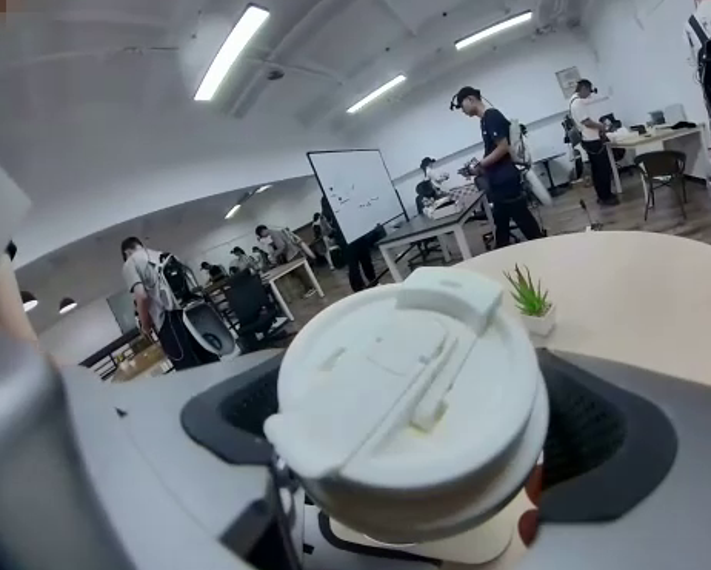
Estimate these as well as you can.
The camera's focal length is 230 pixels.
- depth excess of pixel (253,82) over the lid at (416,385) (m): 2.4
- pixel (588,125)/pixel (551,67) farther from lens: pixel (551,67)
- pixel (399,208) behind pixel (591,290) (depth) (m): 2.4
- pixel (373,160) distance from viewpoint (m): 2.5
- range to pixel (403,67) (m): 2.9
